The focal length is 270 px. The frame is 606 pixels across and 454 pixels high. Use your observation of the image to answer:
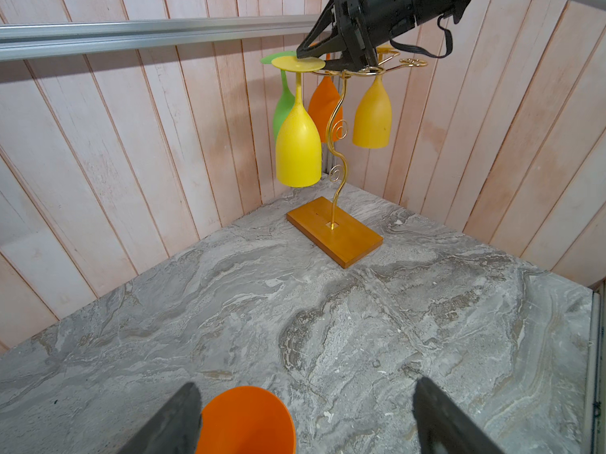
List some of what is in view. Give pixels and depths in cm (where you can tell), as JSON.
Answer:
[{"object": "yellow glass", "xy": [298, 154]}, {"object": "rack", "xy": [345, 241], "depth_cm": 60.4}, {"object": "amber glass", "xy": [373, 116]}]

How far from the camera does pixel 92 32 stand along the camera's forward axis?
14.66 inches

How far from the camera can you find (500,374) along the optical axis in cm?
40.2

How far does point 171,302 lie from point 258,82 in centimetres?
48.5

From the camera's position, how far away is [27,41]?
0.335m

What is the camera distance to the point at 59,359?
0.420 metres

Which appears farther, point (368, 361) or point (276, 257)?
point (276, 257)

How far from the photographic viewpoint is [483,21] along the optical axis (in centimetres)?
54.7

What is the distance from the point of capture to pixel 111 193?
0.492m

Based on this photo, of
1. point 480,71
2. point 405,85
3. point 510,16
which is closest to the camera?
point 510,16

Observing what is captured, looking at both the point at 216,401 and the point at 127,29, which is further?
the point at 127,29

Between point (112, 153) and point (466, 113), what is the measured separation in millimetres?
728

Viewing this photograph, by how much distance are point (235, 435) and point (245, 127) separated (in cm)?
58.1

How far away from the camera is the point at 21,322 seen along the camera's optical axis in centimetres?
45.2

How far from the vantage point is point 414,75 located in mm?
667

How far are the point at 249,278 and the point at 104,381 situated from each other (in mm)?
267

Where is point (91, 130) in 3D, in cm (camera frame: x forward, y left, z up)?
(44.3, 33.8, 14.2)

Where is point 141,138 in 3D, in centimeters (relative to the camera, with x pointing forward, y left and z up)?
(49.9, 29.1, 14.8)
